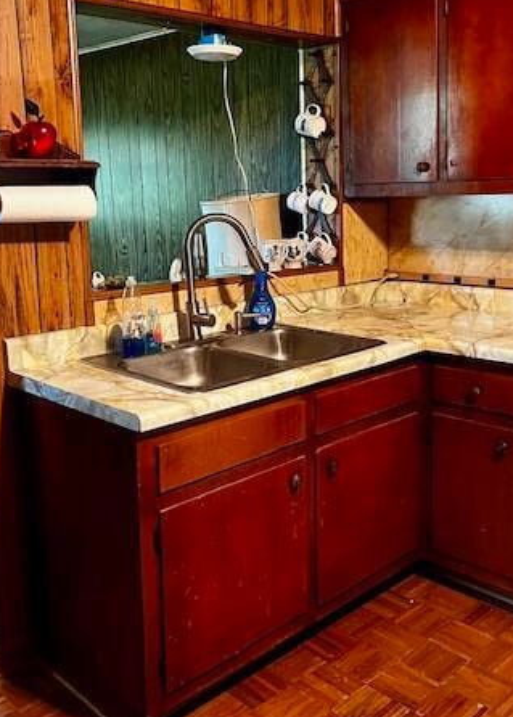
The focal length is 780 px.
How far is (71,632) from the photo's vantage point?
2179 mm

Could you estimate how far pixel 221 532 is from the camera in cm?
202

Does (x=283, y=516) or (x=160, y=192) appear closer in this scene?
(x=283, y=516)

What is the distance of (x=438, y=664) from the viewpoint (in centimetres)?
227

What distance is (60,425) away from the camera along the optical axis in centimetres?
204

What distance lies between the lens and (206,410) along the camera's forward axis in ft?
6.17

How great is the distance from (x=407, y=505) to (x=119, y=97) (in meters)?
1.72

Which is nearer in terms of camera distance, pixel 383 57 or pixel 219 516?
pixel 219 516

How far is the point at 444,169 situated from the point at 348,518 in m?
1.24

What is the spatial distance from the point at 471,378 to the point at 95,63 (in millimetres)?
1573

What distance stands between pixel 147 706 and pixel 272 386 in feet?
2.74

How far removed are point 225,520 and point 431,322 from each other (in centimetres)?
118

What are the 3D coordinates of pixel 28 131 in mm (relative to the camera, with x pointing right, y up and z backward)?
(-594, 592, -2000)

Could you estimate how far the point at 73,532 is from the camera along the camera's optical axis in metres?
2.08

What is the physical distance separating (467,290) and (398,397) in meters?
0.74

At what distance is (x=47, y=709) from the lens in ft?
6.98

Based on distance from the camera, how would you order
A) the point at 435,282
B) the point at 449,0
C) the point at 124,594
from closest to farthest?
the point at 124,594, the point at 449,0, the point at 435,282

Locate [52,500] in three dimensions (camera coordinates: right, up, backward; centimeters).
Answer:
(-56, -39, -215)

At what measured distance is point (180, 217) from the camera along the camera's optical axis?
9.68ft

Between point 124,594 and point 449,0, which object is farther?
point 449,0

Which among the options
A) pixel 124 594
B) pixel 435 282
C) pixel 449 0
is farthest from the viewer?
pixel 435 282

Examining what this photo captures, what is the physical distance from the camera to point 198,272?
275 centimetres

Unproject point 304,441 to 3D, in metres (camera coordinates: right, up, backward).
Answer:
(0.14, -0.23, -2.20)
